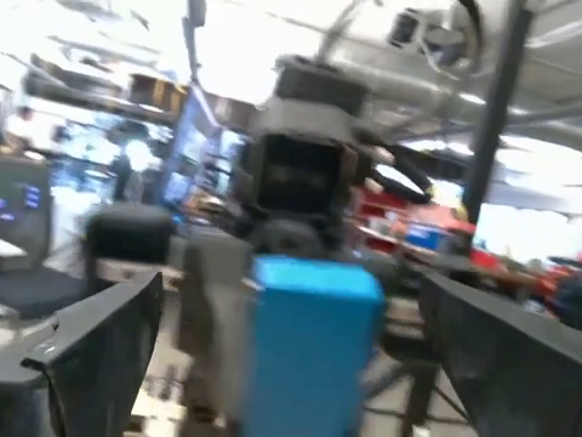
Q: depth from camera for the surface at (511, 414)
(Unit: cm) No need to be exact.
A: 8
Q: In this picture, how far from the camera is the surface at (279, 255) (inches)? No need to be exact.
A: 7
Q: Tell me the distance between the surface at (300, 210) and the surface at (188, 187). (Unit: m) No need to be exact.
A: 1.33
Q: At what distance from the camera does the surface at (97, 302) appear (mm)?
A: 79
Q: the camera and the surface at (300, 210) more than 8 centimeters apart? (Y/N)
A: Y
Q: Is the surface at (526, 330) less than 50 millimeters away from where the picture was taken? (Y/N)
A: N
